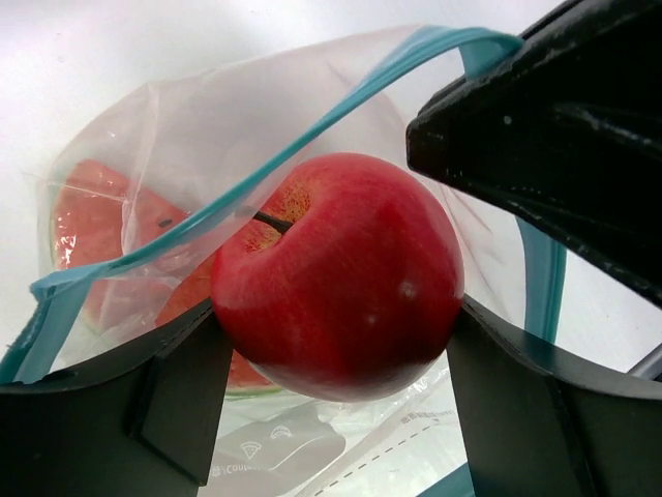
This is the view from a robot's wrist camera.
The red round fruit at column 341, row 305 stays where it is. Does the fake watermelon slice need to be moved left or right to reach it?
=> right
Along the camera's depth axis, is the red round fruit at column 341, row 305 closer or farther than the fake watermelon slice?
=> closer
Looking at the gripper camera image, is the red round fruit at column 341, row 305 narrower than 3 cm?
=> no
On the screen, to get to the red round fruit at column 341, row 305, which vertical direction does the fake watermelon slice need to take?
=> down
